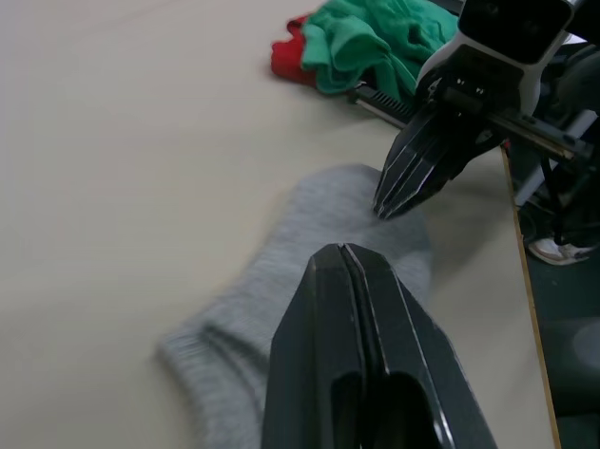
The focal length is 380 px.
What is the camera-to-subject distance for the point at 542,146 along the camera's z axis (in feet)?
0.652

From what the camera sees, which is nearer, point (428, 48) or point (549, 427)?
point (549, 427)

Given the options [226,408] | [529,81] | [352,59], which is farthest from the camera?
[352,59]

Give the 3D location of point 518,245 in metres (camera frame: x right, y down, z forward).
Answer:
(0.142, 0.014, 0.243)

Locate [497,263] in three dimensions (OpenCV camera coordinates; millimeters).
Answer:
(119, 24, 225)

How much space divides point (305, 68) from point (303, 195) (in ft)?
0.492

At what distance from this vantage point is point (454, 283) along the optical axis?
8.09 inches

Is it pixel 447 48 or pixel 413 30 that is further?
pixel 413 30

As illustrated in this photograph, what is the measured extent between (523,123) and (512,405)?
0.474 feet

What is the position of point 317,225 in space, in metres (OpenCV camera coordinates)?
(0.009, 0.000, 0.209)

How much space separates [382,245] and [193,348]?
0.112 metres

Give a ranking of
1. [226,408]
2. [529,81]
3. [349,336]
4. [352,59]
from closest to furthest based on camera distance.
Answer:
[349,336] < [226,408] < [529,81] < [352,59]

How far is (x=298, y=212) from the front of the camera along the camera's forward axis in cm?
21.5

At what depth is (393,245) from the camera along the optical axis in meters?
0.208

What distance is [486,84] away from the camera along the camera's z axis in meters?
0.212

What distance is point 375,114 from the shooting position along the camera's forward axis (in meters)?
0.329

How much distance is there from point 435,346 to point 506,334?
0.157 meters

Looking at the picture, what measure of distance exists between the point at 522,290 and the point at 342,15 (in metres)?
0.299

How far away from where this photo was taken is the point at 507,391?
0.169 meters

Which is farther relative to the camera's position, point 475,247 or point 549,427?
point 475,247

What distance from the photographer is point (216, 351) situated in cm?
14.5

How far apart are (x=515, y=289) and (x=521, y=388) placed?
0.206 ft

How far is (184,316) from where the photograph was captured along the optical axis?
6.06 inches
